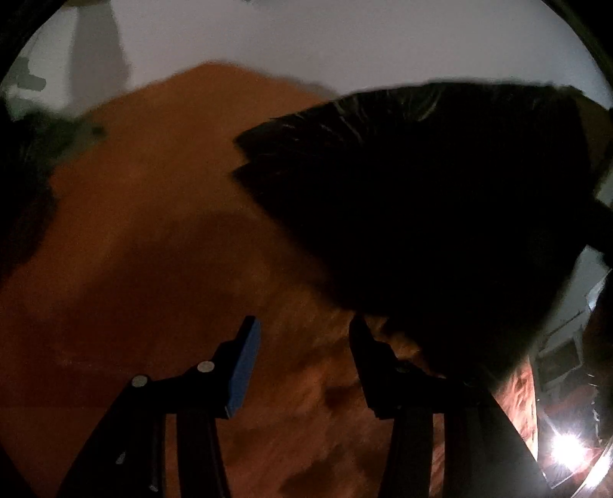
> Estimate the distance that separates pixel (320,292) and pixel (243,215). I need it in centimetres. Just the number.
15.3
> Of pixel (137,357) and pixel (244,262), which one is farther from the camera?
pixel (244,262)
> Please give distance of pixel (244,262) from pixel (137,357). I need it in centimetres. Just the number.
17.5
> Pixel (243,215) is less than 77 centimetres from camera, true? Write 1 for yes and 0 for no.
1
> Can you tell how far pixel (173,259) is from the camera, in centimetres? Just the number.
25.3
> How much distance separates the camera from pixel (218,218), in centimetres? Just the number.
31.0
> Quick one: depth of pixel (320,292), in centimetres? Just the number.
30.7
